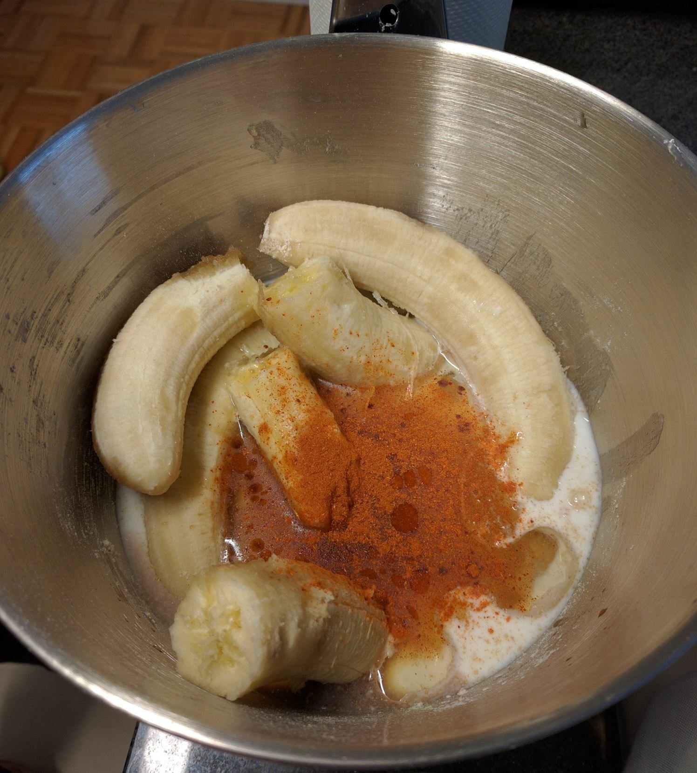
What does the banana chunk near (449, 317) measure across?
A: 2.3 inches B: 1.2 inches
B

Can you tell how far the banana chunk near (449, 317) is from the camera?
A: 2.4 inches B: 24.4 inches C: 11.2 inches D: 5.1 inches
C

